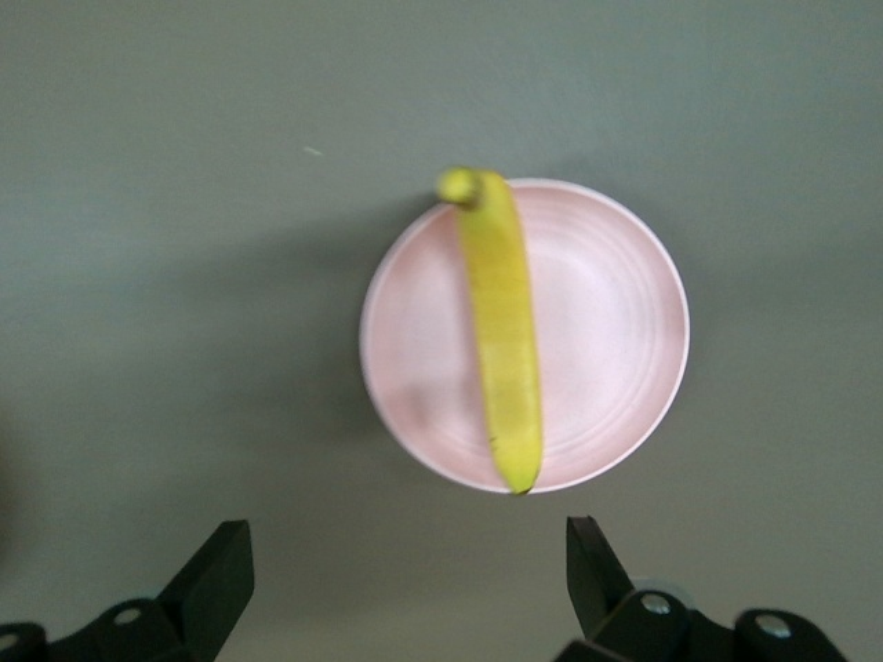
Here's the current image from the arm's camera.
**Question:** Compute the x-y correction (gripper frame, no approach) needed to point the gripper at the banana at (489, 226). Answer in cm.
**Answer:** The alignment correction needed for the banana at (489, 226) in the end effector's frame is 3.6 centimeters to the right and 10.2 centimeters up.

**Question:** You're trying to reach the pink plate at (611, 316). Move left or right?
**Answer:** I'd say right.

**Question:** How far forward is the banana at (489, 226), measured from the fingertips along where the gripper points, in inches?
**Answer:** 5.5 inches more.

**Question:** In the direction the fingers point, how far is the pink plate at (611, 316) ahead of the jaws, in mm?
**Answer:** 188 millimeters ahead.

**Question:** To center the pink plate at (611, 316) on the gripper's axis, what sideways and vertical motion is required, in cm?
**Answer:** Move 12.1 centimeters to the right and 4.9 centimeters up.

